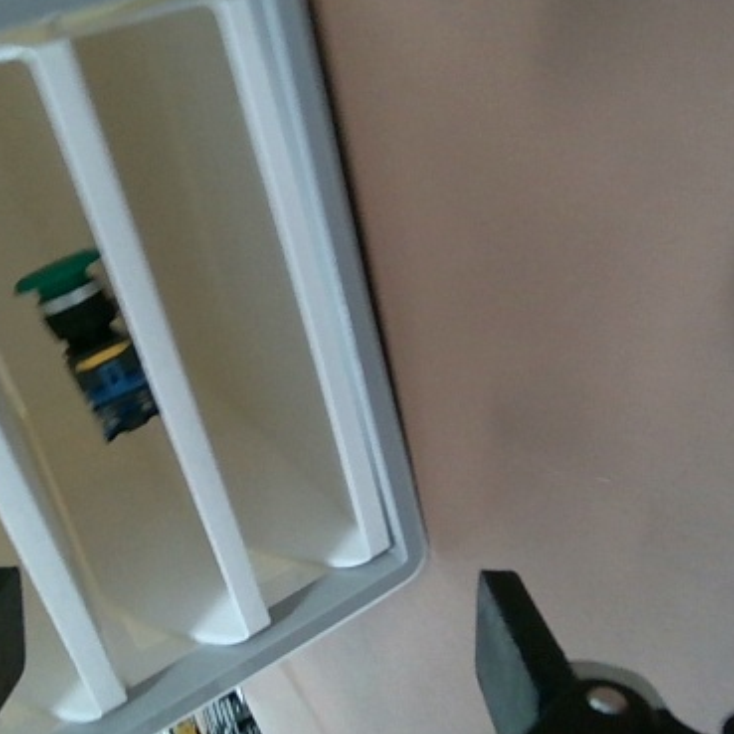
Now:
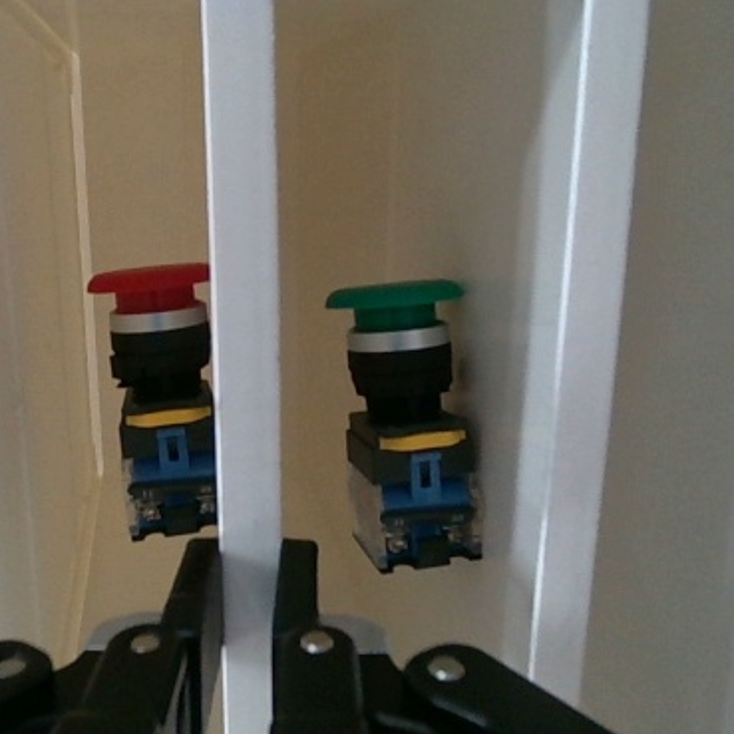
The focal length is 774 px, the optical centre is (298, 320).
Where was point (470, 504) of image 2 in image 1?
[145, 383]
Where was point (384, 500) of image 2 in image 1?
[92, 399]
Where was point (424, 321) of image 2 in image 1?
[81, 281]
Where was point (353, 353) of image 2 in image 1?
[45, 316]
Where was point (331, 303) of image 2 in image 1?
[20, 289]
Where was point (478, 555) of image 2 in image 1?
[158, 411]
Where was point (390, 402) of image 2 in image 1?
[79, 338]
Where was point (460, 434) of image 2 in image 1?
[125, 344]
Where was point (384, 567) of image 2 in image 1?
[109, 438]
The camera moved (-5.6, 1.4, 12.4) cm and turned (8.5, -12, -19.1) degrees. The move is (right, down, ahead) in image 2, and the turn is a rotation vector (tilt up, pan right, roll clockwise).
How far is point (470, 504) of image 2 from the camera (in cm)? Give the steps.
Same point in image 1: (145, 383)
Lens distortion: small
Without the rotation = (145, 383) rotated by (-8.5, 12, 19.1) degrees = (274, 469)
Disparity in x = 274 - 470 = -196 px
Pixels from centre = 274 - 298 = -24 px
Depth = (focal length * move right - pixels from centre * move ahead) / disparity = (774 * (-5.6) - (-24) * 12.4) / (-196) = (-4334.4 - (-297.6)) / (-196) = -4036.8 / (-196) = 20.6 cm
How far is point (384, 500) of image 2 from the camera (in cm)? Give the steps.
Same point in image 1: (92, 399)
Lens distortion: small
Without the rotation = (92, 399) rotated by (-8.5, 12, 19.1) degrees = (221, 466)
Disparity in x = 221 - 384 = -163 px
Pixels from centre = 221 - 298 = -77 px
Depth = (focal length * move right - pixels from centre * move ahead) / disparity = (774 * (-5.6) - (-77) * 12.4) / (-163) = (-4334.4 - (-954.8)) / (-163) = -3379.6 / (-163) = 20.7 cm
